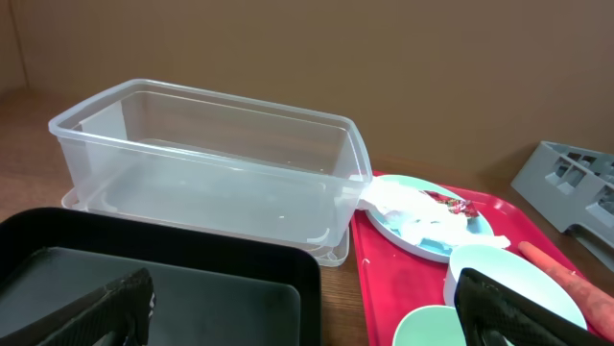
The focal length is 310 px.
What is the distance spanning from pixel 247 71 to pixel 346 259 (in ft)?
1.28

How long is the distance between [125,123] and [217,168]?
0.21 meters

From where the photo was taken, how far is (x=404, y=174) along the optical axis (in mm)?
568

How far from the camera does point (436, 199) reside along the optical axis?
1.460ft

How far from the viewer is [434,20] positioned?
0.51 meters

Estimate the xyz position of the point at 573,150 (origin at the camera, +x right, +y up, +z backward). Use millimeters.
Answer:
(517, 46, -598)

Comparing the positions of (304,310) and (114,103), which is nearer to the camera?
(304,310)

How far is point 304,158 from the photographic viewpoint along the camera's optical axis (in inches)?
19.11

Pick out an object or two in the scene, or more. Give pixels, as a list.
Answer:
- clear tub [212,158]

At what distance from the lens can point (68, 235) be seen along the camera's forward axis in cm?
28.9

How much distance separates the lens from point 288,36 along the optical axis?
0.53 m

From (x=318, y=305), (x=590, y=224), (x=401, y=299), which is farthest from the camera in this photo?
(x=590, y=224)

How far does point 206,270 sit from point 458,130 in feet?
1.73

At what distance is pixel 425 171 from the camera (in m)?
0.60

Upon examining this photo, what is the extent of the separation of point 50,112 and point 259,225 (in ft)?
1.46

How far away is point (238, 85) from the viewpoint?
58.3 centimetres

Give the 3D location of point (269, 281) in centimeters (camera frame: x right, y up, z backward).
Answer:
(-3.7, -10.5, -30.5)

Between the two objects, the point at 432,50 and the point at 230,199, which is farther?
the point at 432,50
